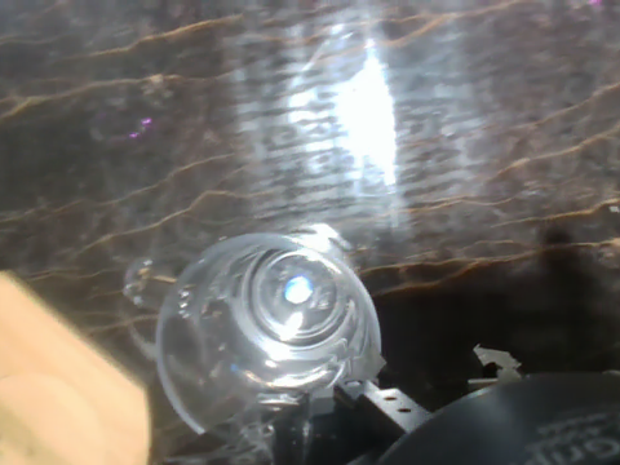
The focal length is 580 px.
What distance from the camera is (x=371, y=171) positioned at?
1.165 ft

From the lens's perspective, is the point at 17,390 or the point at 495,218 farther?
the point at 17,390

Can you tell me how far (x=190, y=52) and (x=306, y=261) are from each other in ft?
0.479

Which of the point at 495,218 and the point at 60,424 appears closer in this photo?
the point at 495,218

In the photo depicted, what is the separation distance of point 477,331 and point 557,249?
6.8cm

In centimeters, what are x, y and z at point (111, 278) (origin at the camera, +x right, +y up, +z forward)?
(-12.5, -2.9, 37.4)

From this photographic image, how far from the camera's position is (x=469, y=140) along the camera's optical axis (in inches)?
13.72

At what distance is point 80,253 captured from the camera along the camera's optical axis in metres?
0.374

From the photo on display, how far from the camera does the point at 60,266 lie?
37.6 centimetres

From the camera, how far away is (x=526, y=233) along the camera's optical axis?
1.146 ft

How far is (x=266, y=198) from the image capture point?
362mm

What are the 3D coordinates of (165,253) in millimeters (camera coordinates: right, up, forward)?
(-90, -13, 370)

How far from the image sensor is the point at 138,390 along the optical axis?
37.0cm

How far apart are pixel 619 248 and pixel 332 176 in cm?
17.7

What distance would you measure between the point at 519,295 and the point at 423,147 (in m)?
0.107

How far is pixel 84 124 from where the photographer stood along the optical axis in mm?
369

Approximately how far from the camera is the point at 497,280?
353 millimetres

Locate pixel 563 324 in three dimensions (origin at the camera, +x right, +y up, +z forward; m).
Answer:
(0.154, -0.056, 0.351)

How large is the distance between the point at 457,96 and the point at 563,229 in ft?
0.334

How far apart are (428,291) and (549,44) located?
0.161 m
